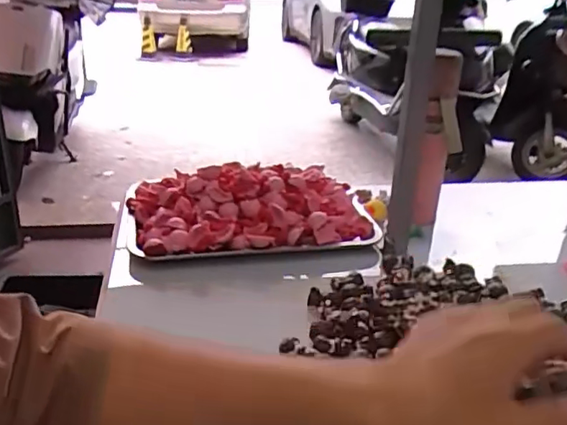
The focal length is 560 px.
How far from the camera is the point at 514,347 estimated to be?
1.134 feet

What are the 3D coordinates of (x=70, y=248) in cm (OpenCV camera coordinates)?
(-86.1, 14.4, 221.6)

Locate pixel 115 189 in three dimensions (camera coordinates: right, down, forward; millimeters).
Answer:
(-822, -111, 2688)

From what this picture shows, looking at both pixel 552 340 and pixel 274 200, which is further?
pixel 274 200

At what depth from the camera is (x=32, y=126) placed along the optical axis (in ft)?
8.519

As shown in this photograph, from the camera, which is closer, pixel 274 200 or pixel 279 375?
pixel 279 375

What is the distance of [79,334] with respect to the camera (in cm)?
35.7

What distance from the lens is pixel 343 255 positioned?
0.761m

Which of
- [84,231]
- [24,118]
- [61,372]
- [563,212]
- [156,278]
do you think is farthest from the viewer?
[24,118]

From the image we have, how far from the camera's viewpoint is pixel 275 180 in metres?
0.796

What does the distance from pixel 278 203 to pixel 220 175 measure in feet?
0.309

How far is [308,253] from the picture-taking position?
0.748m

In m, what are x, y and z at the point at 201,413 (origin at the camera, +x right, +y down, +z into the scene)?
(-0.054, 0.132, 0.364)

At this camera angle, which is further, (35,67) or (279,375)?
(35,67)

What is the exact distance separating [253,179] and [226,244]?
11.9cm

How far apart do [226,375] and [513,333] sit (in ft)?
0.588

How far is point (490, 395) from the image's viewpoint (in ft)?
1.122

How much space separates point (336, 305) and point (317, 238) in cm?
14.6

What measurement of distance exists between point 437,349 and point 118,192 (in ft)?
8.178

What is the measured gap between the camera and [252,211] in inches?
30.36

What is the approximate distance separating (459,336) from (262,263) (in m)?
0.408

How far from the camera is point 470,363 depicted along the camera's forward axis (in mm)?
341

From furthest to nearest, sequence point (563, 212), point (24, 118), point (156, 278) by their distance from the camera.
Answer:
point (24, 118) > point (563, 212) > point (156, 278)
